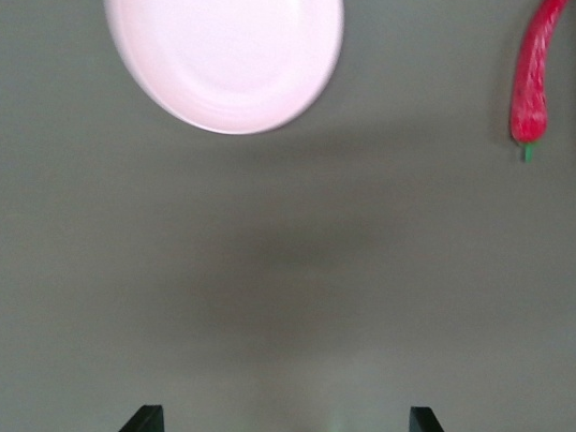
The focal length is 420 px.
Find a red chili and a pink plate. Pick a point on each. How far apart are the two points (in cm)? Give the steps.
Red chili: pixel (529, 103), depth ≈ 40.7 cm
Pink plate: pixel (236, 65), depth ≈ 39.0 cm
Offset in the image plane ≈ 28.7 cm
Depth offset = 40.7 − 39.0 = 1.7 cm
Distance = √(offset in the image plane² + depth offset²) = √(28.7² + 1.7²) = 28.8 cm
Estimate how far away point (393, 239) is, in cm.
47.8
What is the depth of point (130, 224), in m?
0.46
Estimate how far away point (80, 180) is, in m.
0.44
